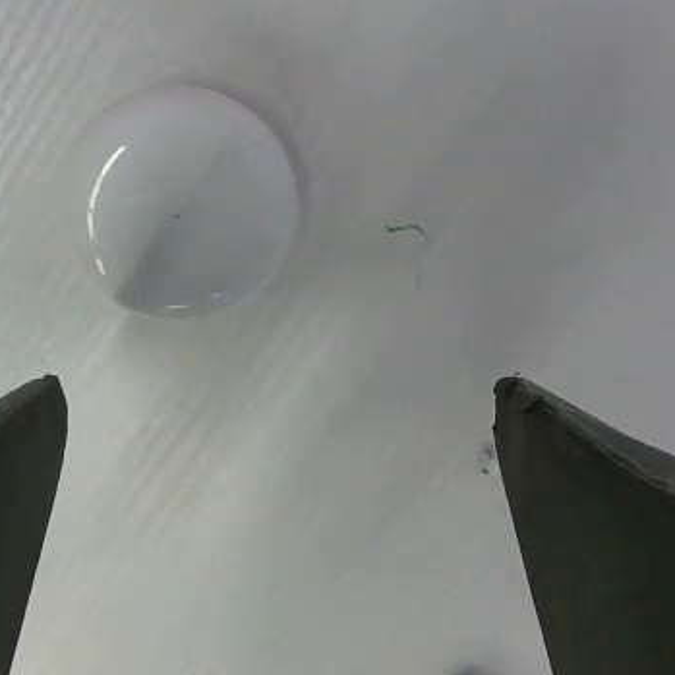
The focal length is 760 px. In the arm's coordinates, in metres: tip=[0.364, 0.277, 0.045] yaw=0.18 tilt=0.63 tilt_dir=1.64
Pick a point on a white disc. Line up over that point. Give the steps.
White disc: at (192, 204)
Where the gripper would land: (269, 342)
Offset right in the image ~ -0.017 m
Offset up in the image ~ 0.034 m
Image right, in the arm's axes = (cos(yaw), sin(yaw)) = (cos(0.18), sin(0.18)) = (0.984, 0.179)
Image up, in the arm's axes = (-sin(yaw), cos(yaw)) = (-0.179, 0.984)
Move = offset right * image right + offset up * image up = -0.017 * (0.984, 0.179) + 0.034 * (-0.179, 0.984) = (-0.023, 0.030) m
Target = tip + move = (0.364, 0.277) + (-0.023, 0.030) = (0.341, 0.307) m
Length of the move = sqrt((-0.023)**2 + 0.030**2) = 0.038 m
Lined up before the move (within 0.02 m)? 0.038 >= 0.02, so no
